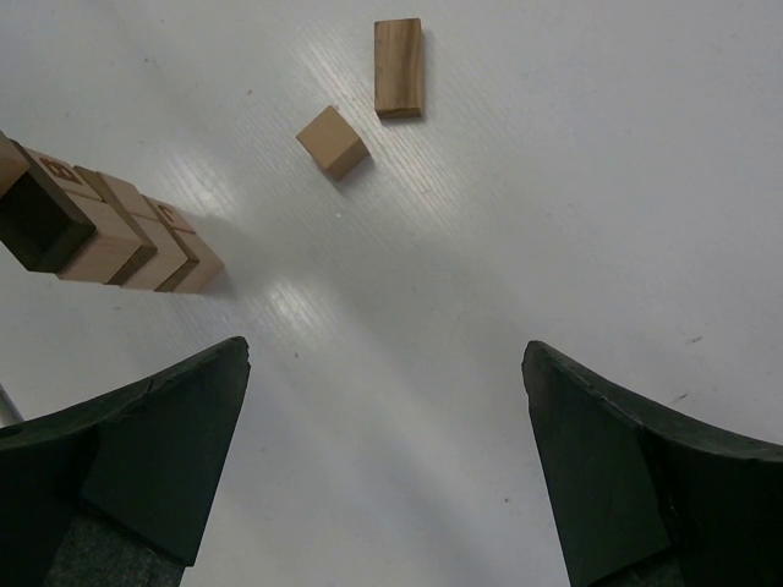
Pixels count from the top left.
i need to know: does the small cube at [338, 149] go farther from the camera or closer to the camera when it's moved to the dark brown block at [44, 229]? closer
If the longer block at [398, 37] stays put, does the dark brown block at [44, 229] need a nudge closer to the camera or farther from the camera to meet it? farther
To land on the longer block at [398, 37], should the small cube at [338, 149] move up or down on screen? up
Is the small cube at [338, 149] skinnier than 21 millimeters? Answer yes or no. no
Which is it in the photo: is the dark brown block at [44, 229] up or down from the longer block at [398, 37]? down
